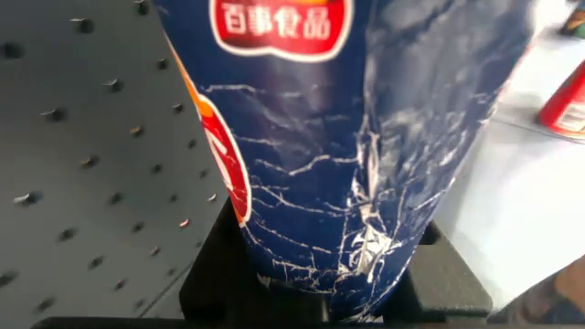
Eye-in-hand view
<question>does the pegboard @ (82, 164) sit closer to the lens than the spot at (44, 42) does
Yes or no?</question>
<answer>No</answer>
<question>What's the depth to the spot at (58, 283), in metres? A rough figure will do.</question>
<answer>It's 0.13 m away.</answer>
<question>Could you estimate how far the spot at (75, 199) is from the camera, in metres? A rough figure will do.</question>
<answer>It's 0.13 m away.</answer>
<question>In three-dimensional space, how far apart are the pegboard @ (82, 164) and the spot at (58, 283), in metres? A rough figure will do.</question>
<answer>The distance is about 0.06 m.</answer>
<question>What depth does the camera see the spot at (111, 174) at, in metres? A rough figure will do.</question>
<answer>It's 0.14 m away.</answer>
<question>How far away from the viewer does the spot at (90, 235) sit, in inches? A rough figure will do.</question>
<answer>Depth: 5 in.</answer>
